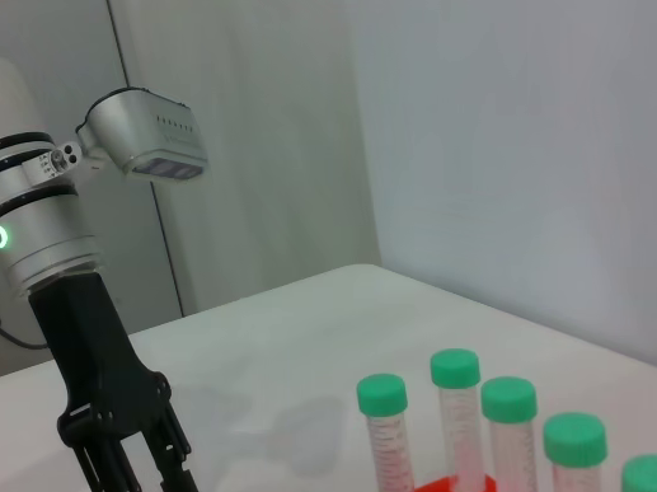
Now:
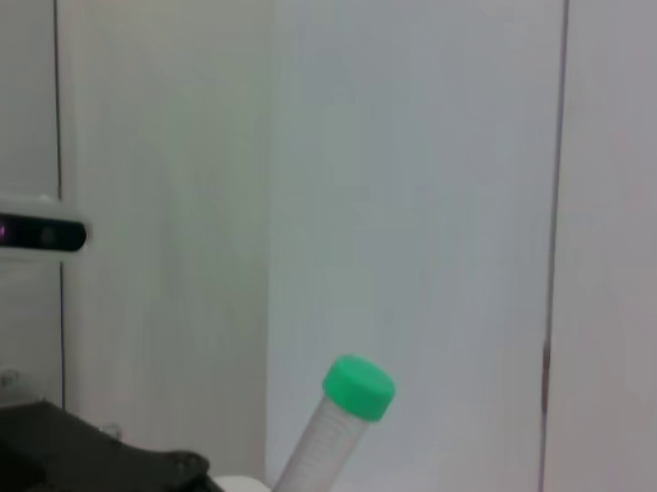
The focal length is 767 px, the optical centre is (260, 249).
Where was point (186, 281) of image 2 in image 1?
[261, 94]
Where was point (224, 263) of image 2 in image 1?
[297, 65]
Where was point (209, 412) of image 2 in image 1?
[308, 220]
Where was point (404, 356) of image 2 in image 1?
[509, 99]
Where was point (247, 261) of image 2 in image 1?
[321, 55]
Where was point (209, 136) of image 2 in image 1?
out of view
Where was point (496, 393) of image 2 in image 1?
[618, 109]
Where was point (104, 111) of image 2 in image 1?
out of view
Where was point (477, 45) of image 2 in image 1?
out of view
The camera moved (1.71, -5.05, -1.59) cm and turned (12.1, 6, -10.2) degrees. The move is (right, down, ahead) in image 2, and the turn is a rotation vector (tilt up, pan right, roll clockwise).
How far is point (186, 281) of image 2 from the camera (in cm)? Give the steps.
In image 1: (261, 94)
Lens distortion: small
With the camera's turn undone = (261, 94) rotated by (-12.1, -6, 10.2) degrees = (194, 253)
Disparity in y = 253 - 281 = -28 px
Pixels from centre = 253 - 249 = 4 px
Depth = (focal length * move down - pixels from centre * move ahead) / disparity = (767 * (-5.05) - 4 * (-1.59)) / (-28) = (-3873.35 - (-6.36)) / (-28) = -3866.99 / (-28) = 138.1 cm
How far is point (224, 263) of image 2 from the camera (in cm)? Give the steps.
In image 1: (297, 65)
Lens distortion: small
With the camera's turn undone = (297, 65) rotated by (-12.1, -6, 10.2) degrees = (234, 232)
Disparity in y = 232 - 263 = -31 px
Pixels from centre = 232 - 249 = -17 px
Depth = (focal length * move down - pixels from centre * move ahead) / disparity = (767 * (-5.05) - (-17) * (-1.59)) / (-31) = (-3873.35 - 27.03) / (-31) = -3900.38 / (-31) = 125.8 cm
